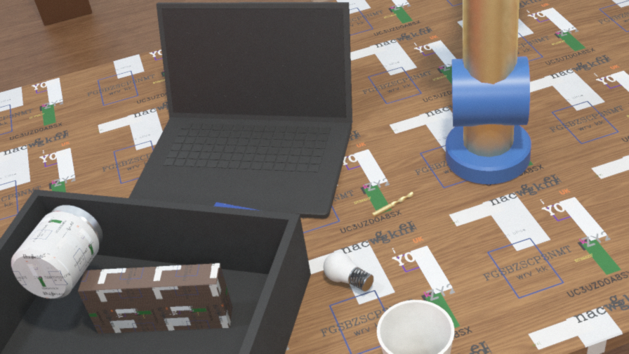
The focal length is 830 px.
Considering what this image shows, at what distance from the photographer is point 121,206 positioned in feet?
3.79

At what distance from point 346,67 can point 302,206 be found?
25.7 centimetres

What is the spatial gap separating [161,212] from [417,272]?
1.193ft

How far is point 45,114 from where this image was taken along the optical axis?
5.063 feet

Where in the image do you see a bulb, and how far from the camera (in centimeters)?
(347, 271), 112.6 centimeters

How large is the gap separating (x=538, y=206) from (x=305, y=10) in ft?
1.58

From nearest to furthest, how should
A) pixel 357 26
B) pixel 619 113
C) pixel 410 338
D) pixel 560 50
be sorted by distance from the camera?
1. pixel 410 338
2. pixel 619 113
3. pixel 560 50
4. pixel 357 26

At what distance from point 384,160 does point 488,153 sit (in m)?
0.17

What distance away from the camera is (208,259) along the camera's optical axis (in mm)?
1190

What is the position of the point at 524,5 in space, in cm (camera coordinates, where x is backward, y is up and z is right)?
(-162.3, 33.6, 41.2)

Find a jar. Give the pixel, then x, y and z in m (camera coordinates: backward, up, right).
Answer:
(57,252), at (-1.038, -0.094, -0.321)

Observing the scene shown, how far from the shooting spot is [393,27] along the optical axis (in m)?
1.62

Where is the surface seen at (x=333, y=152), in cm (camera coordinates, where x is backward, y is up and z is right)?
(-134.5, 3.9, 3.1)

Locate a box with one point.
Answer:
(156, 298)

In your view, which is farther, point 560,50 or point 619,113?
point 560,50

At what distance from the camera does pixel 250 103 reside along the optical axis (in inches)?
56.09

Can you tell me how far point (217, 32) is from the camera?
4.559 ft

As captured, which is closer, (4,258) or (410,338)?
(410,338)

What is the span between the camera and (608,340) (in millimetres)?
1040

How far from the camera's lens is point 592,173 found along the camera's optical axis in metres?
1.25
